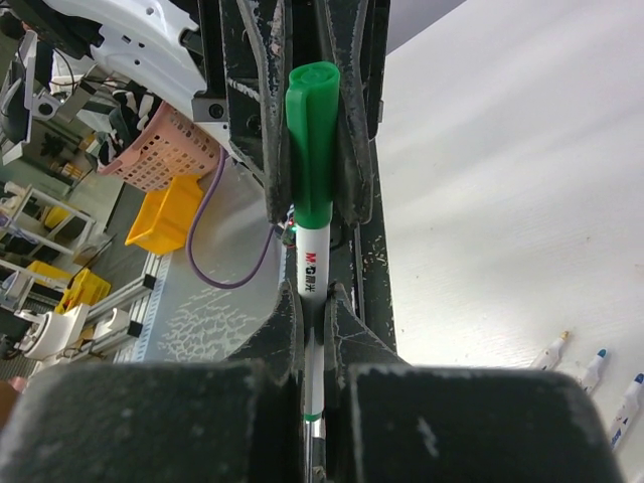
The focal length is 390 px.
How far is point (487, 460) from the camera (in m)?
0.030
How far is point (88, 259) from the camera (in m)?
4.011
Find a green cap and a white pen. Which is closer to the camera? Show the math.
Green cap: at (314, 90), depth ≈ 8.4 cm
White pen: at (546, 359), depth ≈ 29.9 cm
Comparison: 8.4 < 29.9
Closer: green cap
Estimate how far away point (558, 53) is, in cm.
44.1
